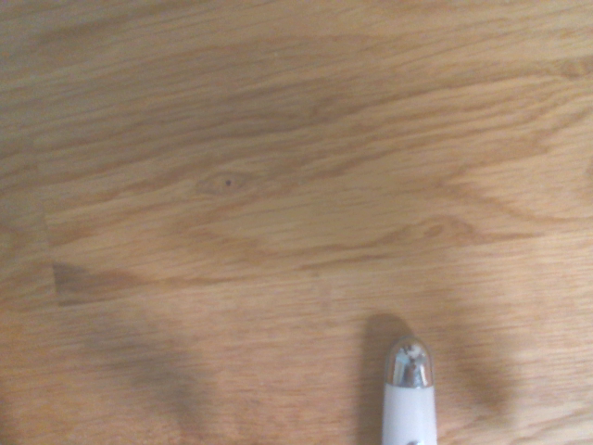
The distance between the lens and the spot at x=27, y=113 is 0.18 m.
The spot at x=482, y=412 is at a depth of 0.17 m.
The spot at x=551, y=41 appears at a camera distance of 0.17 m.
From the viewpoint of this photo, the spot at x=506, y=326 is 0.17 m away.
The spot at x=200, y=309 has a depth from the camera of 0.18 m.
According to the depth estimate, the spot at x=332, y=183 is 0.17 m from the camera.
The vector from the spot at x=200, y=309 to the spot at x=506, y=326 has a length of 0.09 m.
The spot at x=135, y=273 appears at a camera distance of 0.18 m.
